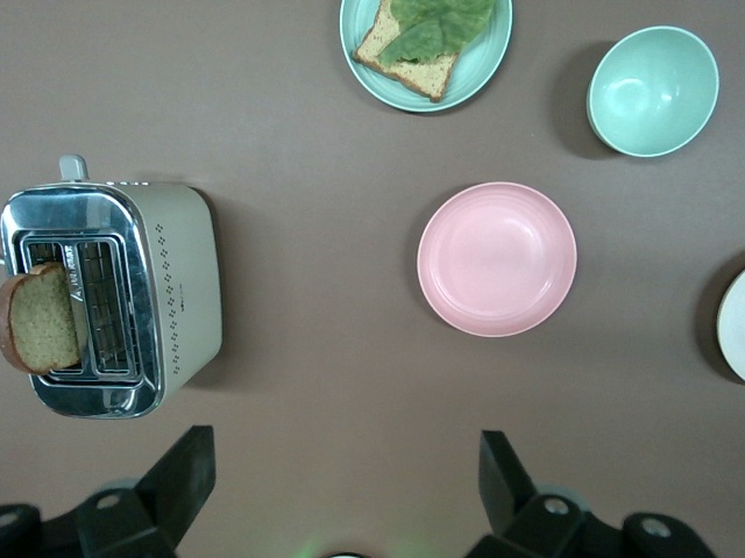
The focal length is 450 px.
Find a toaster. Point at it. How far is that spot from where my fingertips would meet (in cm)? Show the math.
Where the fingertips would meet: at (347, 454), depth ≈ 16.4 cm
Toaster: at (133, 243), depth ≈ 43.9 cm
Ahead = object depth − fingertip depth = 43.9 − 16.4 = 27.5 cm
Right of the fingertips ≈ -22.7 cm
Down from the fingertips ≈ -10.2 cm
Distance = √(ahead² + right² + down²) = √(27.5² + (-22.7)² + (-10.2)²) = 37.1 cm
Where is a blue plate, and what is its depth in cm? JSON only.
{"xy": [480, 61], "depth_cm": 53.4}
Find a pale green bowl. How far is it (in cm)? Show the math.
Position in the image: (653, 92)
Opposite edges: (599, 64), (708, 119)
Span in the image = √((708 − 599)² + (119 − 64)²) = 122 px
Real span ≈ 13.8 cm
Depth = focal length × real span ÷ span in the image = 450 × 13.8 ÷ 122 = 50.9 cm
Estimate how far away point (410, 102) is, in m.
0.548
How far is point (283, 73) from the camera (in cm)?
56.2
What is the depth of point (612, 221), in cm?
56.9
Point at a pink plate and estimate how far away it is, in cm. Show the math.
Position in the image: (497, 247)
Opposite edges: (418, 259), (575, 259)
Span in the image = 575 − 418 = 157 px
Real span ≈ 19.7 cm
Depth = focal length × real span ÷ span in the image = 450 × 19.7 ÷ 157 = 56.5 cm
